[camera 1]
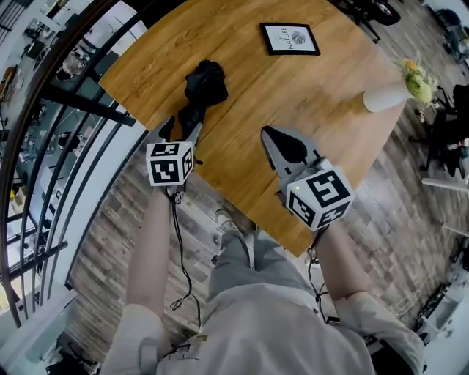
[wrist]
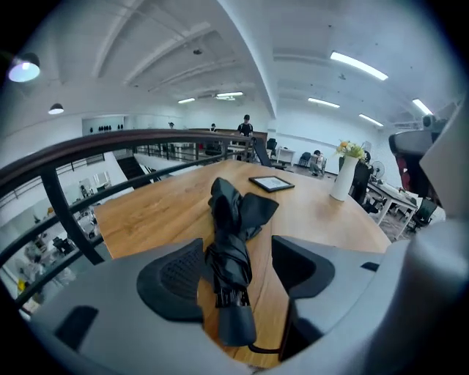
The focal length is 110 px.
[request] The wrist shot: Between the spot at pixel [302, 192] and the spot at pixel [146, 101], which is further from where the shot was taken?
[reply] The spot at pixel [146, 101]
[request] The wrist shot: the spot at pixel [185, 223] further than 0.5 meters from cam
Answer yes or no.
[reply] No
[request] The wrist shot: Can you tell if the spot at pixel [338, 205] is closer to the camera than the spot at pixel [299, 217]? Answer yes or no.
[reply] No
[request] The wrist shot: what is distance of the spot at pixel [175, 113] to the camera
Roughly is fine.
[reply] 5.88 meters
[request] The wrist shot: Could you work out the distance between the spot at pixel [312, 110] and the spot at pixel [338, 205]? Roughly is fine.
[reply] 6.52 meters
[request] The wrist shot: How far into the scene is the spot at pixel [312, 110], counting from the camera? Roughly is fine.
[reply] 4.34 meters
